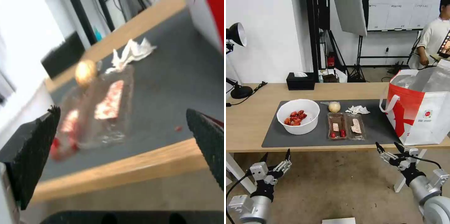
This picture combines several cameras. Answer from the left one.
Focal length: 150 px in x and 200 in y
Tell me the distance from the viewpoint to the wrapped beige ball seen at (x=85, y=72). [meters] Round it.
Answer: 0.47 meters
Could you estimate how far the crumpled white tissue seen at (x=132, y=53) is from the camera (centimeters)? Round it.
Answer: 42 centimeters
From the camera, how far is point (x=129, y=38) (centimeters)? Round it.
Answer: 59 centimeters
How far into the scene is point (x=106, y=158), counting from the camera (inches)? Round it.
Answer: 11 inches
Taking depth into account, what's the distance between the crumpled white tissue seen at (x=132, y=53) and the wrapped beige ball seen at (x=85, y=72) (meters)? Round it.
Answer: 0.15 meters
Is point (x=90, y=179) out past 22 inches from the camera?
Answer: no
